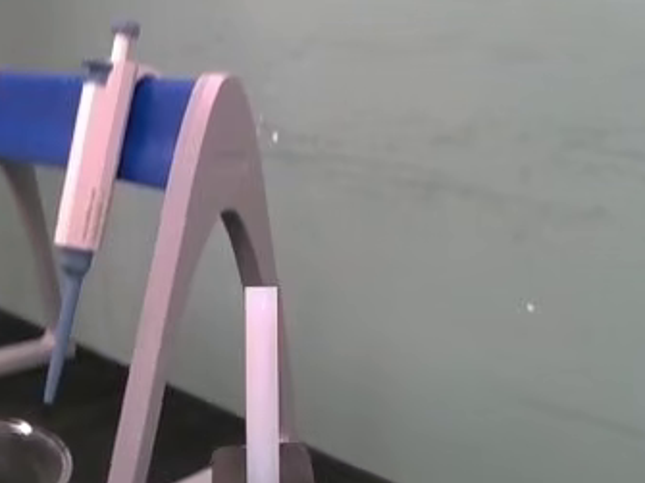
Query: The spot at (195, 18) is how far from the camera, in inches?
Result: 37 in.
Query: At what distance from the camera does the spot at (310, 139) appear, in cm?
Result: 86 cm.
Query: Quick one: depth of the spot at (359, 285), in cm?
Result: 85 cm.
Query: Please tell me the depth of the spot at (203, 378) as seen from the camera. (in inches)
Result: 40 in.
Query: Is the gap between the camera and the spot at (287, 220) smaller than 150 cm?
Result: Yes.
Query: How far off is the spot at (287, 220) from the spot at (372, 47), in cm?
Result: 23 cm.
